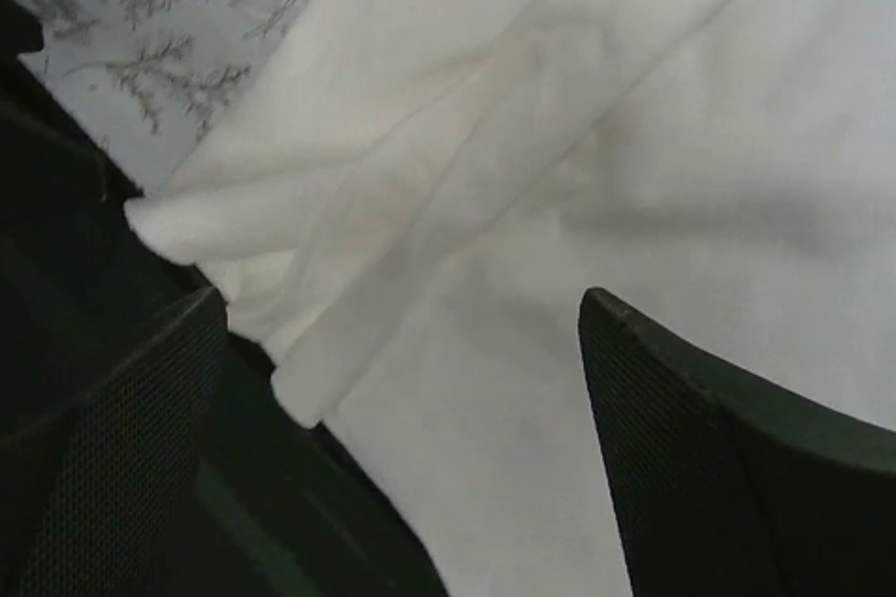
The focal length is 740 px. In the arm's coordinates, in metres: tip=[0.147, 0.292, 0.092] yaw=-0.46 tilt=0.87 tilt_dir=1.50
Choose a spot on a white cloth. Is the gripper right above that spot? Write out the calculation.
White cloth: at (659, 42)
Spot straight below the gripper: (510, 256)
Gap right in the picture ≈ 0.041 m
Gap up in the picture ≈ 0.059 m
Picture right, in the arm's axes = (cos(yaw), sin(yaw)) = (cos(-0.46), sin(-0.46)) = (0.896, -0.444)
Picture up, in the arm's axes = (-sin(yaw), cos(yaw)) = (0.444, 0.896)
Move = gap right · picture right + gap up · picture up = 0.041 · (0.896, -0.444) + 0.059 · (0.444, 0.896) = (0.063, 0.035) m
New position = tip + move = (0.147, 0.292) + (0.063, 0.035) = (0.210, 0.327) m
Distance to move = √(0.063² + 0.035²) = 0.072 m
Lined up (within 0.02 m)? 0.072 ≥ 0.02, so no
